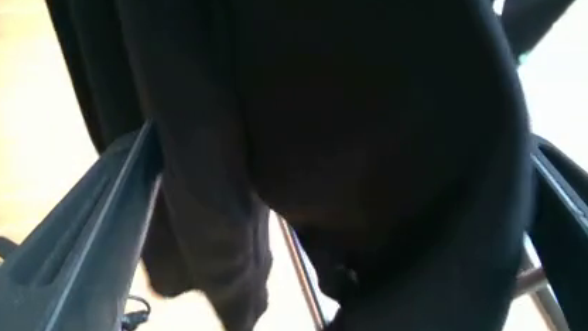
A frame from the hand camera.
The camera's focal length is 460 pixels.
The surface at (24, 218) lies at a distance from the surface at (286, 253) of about 0.71 m.
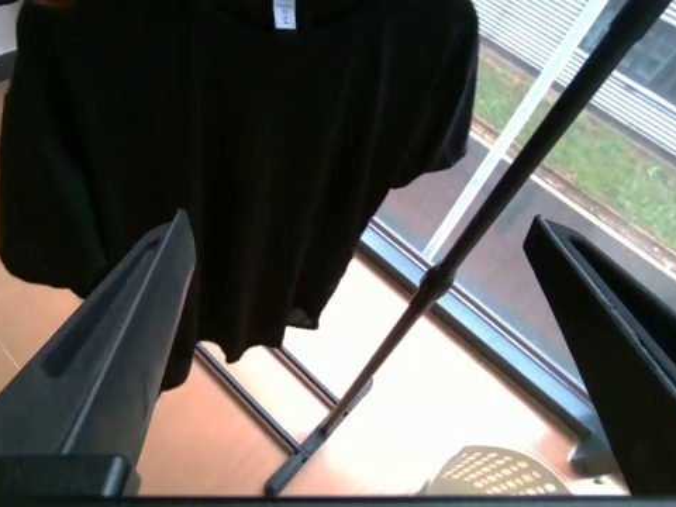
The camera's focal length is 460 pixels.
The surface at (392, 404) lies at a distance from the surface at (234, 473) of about 0.47 m.
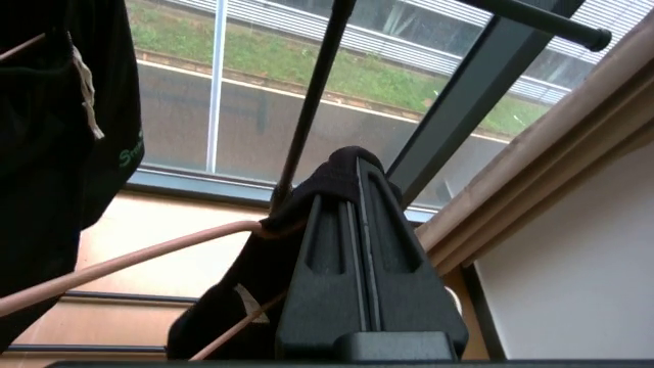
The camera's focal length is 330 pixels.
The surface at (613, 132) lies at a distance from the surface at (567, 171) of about 0.09 m.
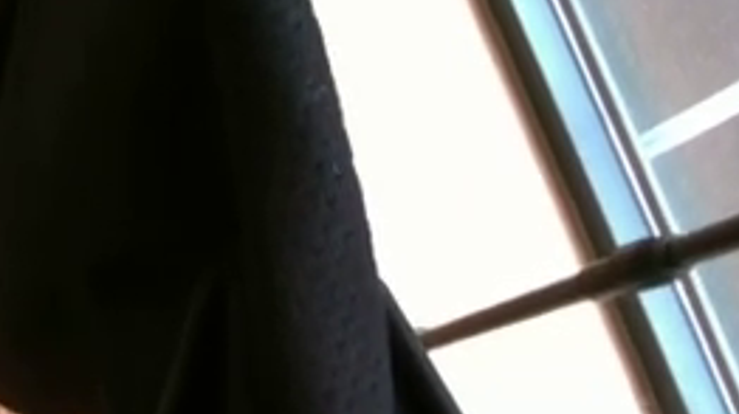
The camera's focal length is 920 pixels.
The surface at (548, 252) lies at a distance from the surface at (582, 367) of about 0.20 m.
